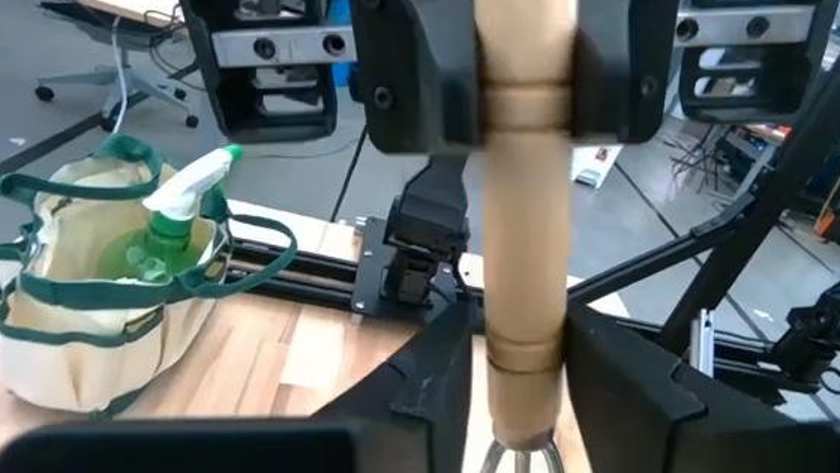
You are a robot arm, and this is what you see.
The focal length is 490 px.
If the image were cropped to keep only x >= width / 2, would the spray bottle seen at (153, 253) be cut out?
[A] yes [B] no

A

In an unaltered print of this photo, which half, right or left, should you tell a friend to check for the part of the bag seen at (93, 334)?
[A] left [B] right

A

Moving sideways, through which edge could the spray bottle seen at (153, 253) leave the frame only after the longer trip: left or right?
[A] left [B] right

B

